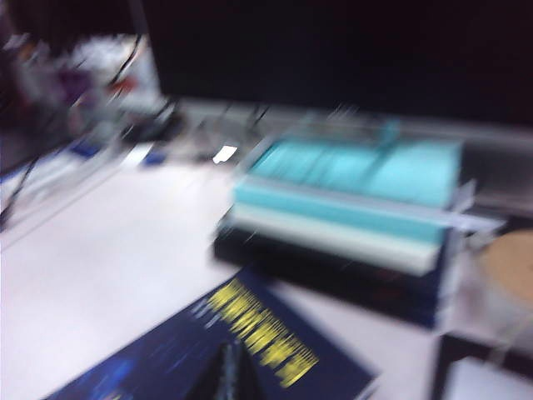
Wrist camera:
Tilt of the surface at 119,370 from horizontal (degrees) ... 4°
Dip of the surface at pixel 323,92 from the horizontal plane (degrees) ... 89°
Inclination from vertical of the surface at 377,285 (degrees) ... 31°
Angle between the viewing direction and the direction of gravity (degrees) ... 55°
